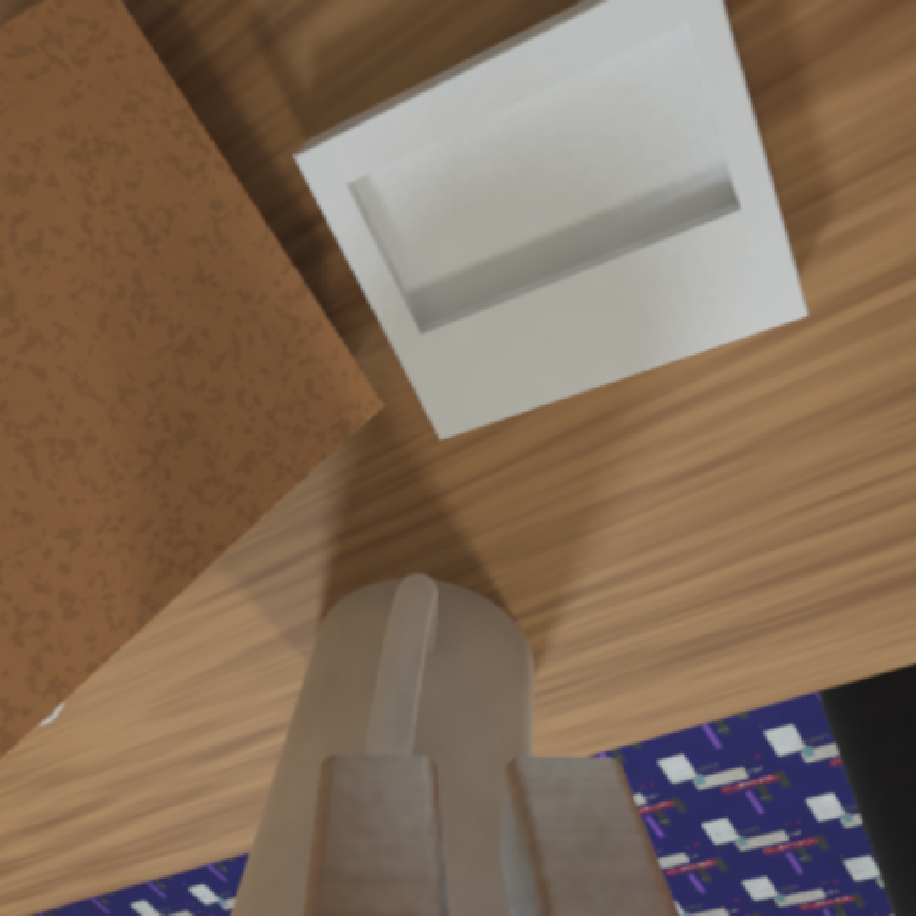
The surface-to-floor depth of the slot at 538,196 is 0.5 cm.
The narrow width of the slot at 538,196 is 3.9 cm.
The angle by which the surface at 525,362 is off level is 0°.
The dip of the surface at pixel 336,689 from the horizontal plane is 90°.
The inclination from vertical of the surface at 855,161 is 90°.
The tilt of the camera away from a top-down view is 33°.
